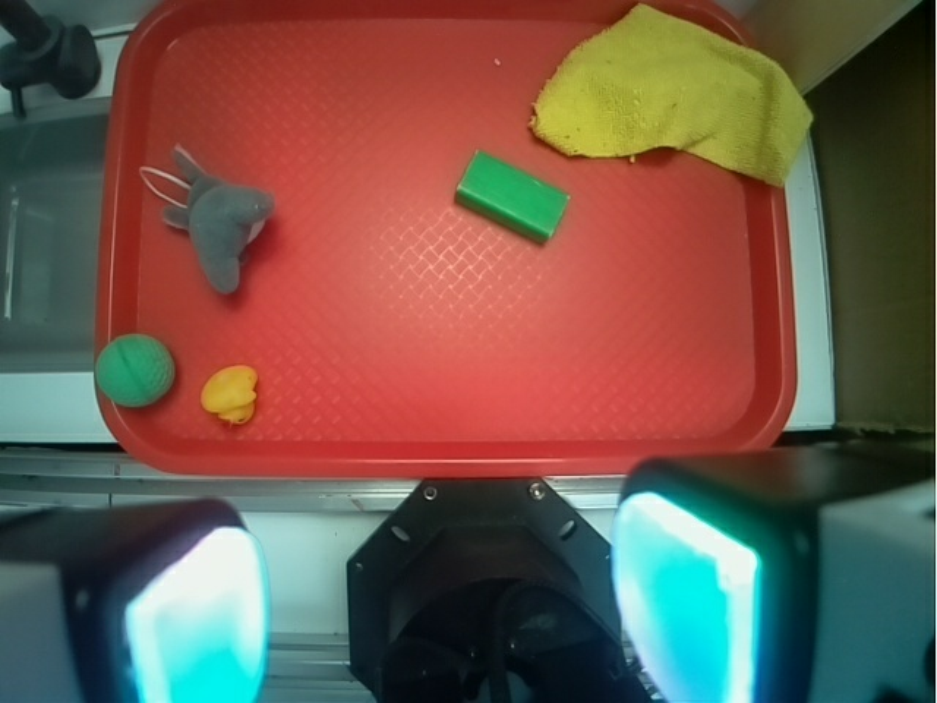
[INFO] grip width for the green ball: 0.039 m
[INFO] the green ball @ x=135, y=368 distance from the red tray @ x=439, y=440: 0.171 m
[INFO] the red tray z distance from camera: 0.284 m
